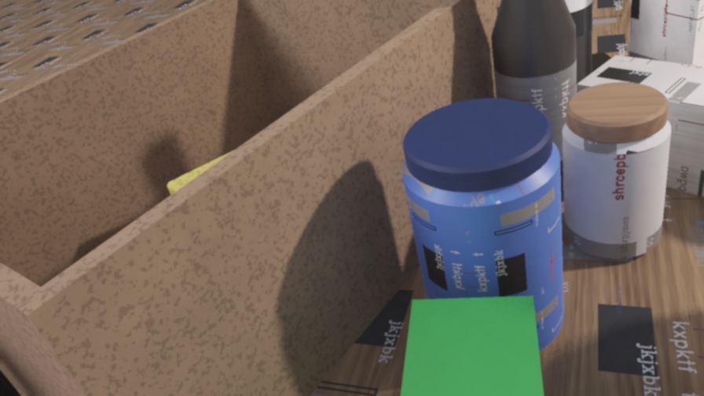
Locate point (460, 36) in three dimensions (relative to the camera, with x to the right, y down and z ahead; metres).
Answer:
(0.081, -0.120, 0.437)

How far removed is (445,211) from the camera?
0.30m

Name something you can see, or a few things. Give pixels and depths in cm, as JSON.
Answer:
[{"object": "jar", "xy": [615, 169], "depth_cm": 36.9}]

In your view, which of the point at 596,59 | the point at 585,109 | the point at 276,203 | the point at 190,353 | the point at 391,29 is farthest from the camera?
the point at 596,59

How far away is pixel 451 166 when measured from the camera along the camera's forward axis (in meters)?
0.29

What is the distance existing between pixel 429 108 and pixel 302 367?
7.87 inches

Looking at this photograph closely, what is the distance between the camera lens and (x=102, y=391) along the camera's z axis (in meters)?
0.26

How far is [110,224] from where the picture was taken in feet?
1.84

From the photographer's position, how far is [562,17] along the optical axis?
40.7 centimetres

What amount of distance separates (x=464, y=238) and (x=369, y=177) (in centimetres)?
9.3

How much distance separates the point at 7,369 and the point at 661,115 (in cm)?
46.0

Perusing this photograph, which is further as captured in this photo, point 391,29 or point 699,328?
point 391,29

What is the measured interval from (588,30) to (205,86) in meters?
0.38

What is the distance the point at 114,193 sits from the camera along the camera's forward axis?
0.56 m

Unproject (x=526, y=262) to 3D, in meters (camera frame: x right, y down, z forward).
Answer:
(0.095, 0.035, 0.317)

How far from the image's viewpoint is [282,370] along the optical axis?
1.144ft

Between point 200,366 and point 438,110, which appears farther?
point 438,110

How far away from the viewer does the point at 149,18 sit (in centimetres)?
137.8
